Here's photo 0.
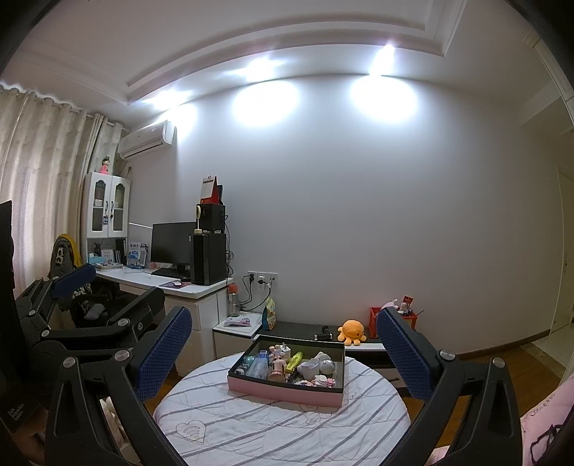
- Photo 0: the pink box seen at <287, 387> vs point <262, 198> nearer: The pink box seen at <287, 387>
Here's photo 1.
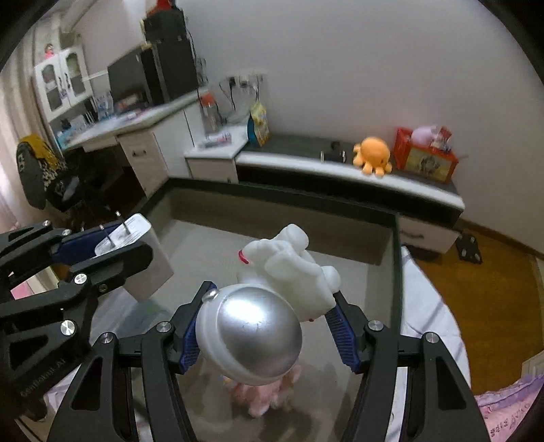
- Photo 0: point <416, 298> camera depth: 1.4 m
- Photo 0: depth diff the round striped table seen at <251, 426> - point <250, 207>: -1.4 m
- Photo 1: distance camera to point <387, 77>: 0.7 m
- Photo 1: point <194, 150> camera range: 1.0 m
